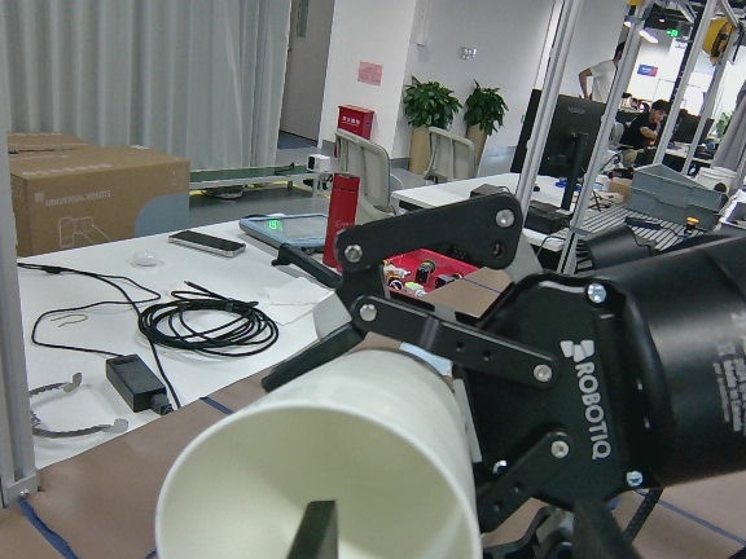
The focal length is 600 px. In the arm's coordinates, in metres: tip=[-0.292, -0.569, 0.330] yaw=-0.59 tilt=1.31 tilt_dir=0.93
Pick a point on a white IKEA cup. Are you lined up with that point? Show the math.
White IKEA cup: at (360, 397)
Where the gripper would land, going straight down: below the picture
Offset right in the picture ≈ -0.033 m
Offset up in the picture ≈ -0.005 m (as if seen from straight overhead; perspective puts the point's pixel above the landing spot)
Picture right, in the arm's axes = (cos(yaw), sin(yaw)) = (cos(-0.59), sin(-0.59)) = (0.831, -0.556)
Picture up, in the arm's axes = (-sin(yaw), cos(yaw)) = (0.556, 0.831)
Move = offset right × picture right + offset up × picture up = -0.033 × (0.831, -0.556) + (-0.005) × (0.556, 0.831) = (-0.030, 0.014) m
New position = tip + move = (-0.292, -0.569) + (-0.030, 0.014) = (-0.322, -0.555) m
Length of the move = √((-0.030)² + 0.014²) = 0.033 m
Lined up (within 0.02 m)? 0.033 ≥ 0.02, so no
